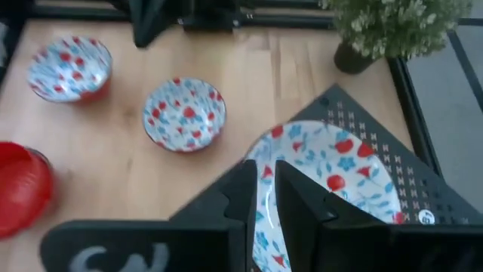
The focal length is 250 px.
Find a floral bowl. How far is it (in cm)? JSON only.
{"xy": [185, 109], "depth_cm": 40.9}
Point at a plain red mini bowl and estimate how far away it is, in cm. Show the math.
Pixel: (26, 169)
Edges: (26, 148), (26, 227)
Apparent size = 227 − 148 = 79 px
Real size ≈ 10.1 cm
Depth = focal length × real size ÷ apparent size = 250 × 10.1 ÷ 79 = 32.0 cm
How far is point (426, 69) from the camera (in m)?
1.402
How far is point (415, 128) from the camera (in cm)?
42.7
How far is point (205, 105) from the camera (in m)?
0.404
